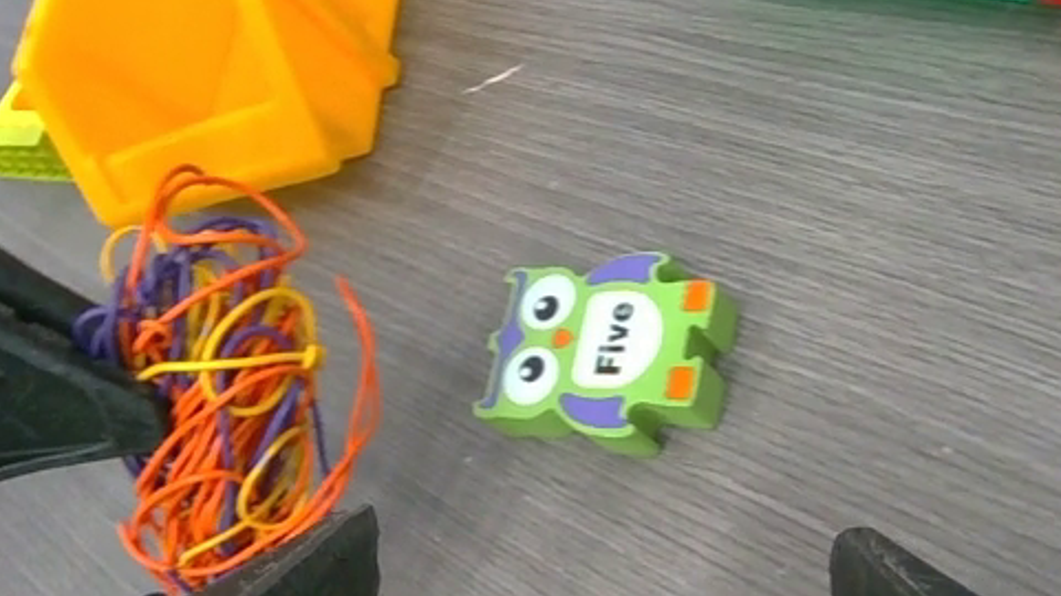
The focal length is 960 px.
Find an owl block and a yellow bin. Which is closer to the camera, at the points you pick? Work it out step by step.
Owl block: at (609, 341), depth ~ 26.3 cm
Yellow bin: at (206, 58), depth ~ 42.0 cm
Depths: 26.3 < 42.0
Answer: owl block
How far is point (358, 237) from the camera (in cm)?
35.3
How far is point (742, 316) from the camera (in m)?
0.27
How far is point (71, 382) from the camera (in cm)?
20.9
